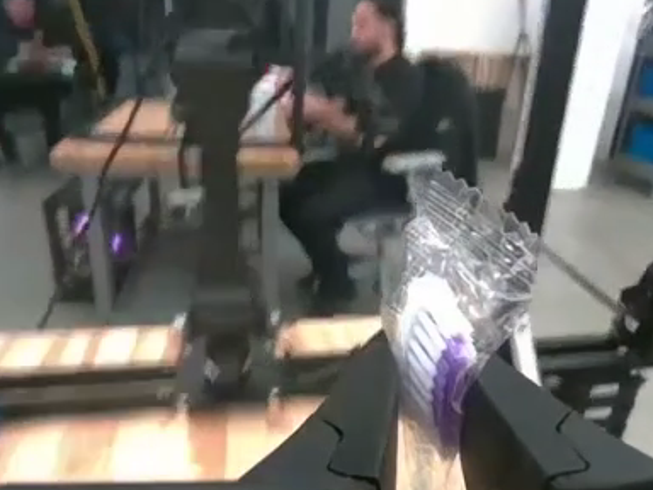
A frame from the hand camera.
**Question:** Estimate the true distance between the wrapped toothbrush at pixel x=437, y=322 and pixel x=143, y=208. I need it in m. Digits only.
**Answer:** 2.96

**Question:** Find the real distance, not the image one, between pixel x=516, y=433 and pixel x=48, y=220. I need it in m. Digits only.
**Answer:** 2.64

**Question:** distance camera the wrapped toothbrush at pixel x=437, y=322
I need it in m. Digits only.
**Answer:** 0.10

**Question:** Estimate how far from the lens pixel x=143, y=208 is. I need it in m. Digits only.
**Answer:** 2.89

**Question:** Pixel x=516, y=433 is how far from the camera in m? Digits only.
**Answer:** 0.07

